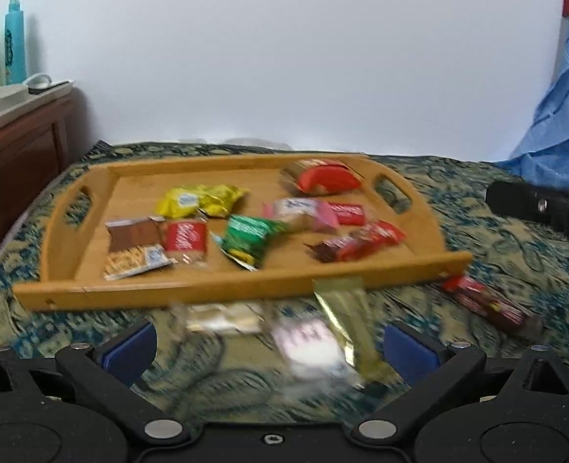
camera-to-point at (x=439, y=423) distance (meters) = 0.06
est. distance the point at (x=118, y=309) to the point at (x=249, y=26) (meters) = 0.52
farthest of the point at (x=268, y=381) and the point at (x=249, y=82) = point at (x=249, y=82)
the point at (x=118, y=309) depth from viewpoint (meters) = 0.24
dist the point at (x=249, y=82) to the point at (x=439, y=423) (meters) = 0.63
estimated depth of the point at (x=328, y=176) (meters) = 0.39
distance from camera to the point at (x=115, y=66) (meters) = 0.56
